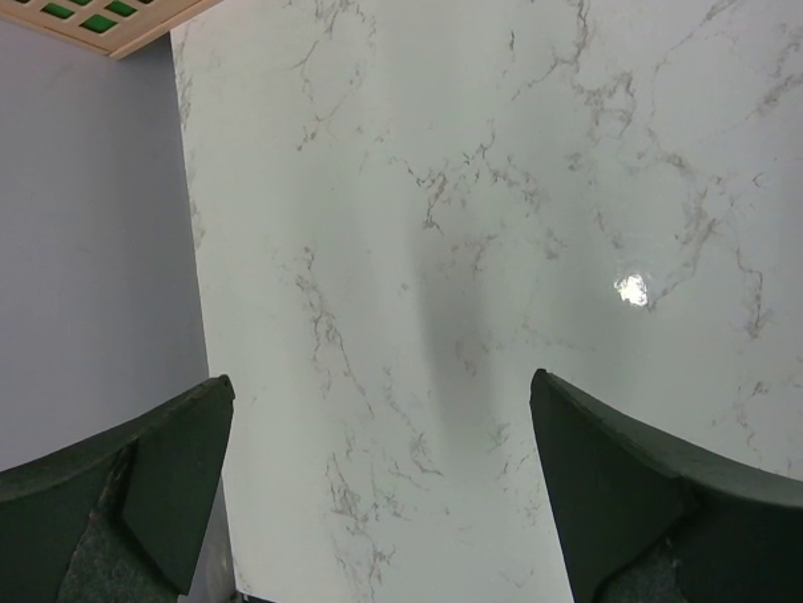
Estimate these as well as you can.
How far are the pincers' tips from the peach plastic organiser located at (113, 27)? 30.1 cm away.
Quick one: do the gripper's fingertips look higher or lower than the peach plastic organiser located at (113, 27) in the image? In the image, the gripper's fingertips appear lower than the peach plastic organiser located at (113, 27).
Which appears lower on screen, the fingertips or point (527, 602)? In the picture, point (527, 602) appears lower than the fingertips.
